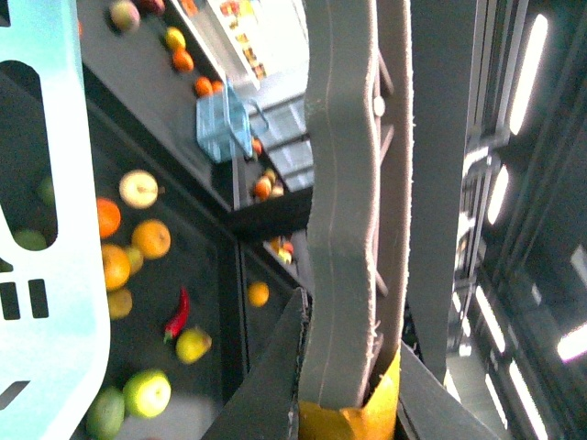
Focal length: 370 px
Q: Find the depth of the lemon at (x=114, y=266). I need it in centimetres. Roughly is fine.
A: Depth: 64 centimeters.
Q: How far does the camera sit from the spot at pixel (x=338, y=95) in centimetres? Roughly is fine.
A: Looks like 6 centimeters.
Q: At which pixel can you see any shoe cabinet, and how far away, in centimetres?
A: I can't spot any shoe cabinet.
Q: How far back from the lens is the spot at pixel (x=306, y=325) in centimetres? Roughly is fine.
A: 9 centimeters.
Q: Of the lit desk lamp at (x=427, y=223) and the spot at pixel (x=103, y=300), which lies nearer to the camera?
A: I'd need a view that shows the lit desk lamp, and this one doesn't.
